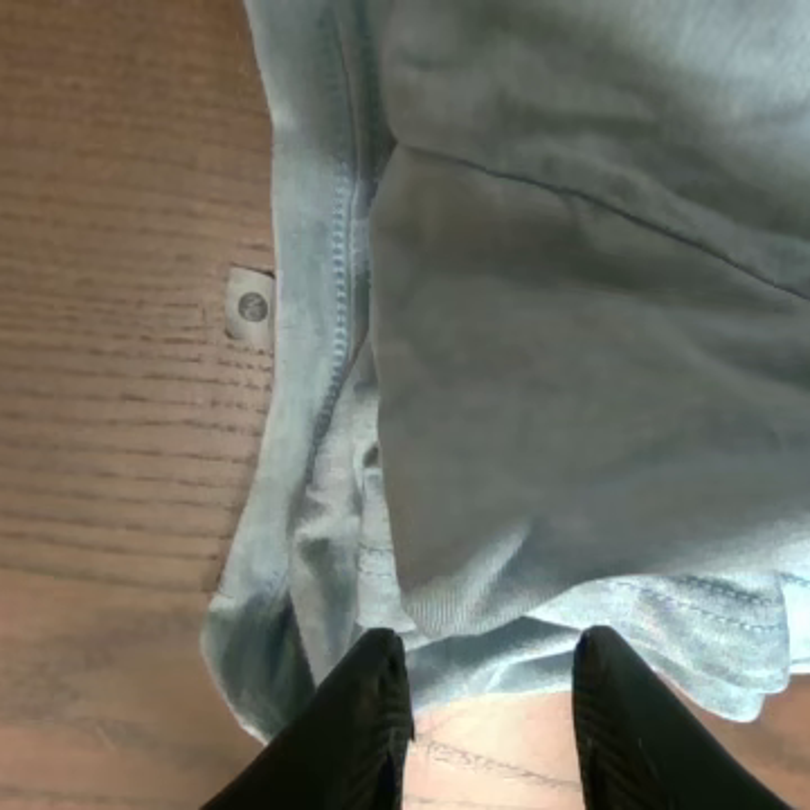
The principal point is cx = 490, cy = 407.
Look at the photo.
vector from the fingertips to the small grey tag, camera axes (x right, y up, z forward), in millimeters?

(-51, 60, 61)

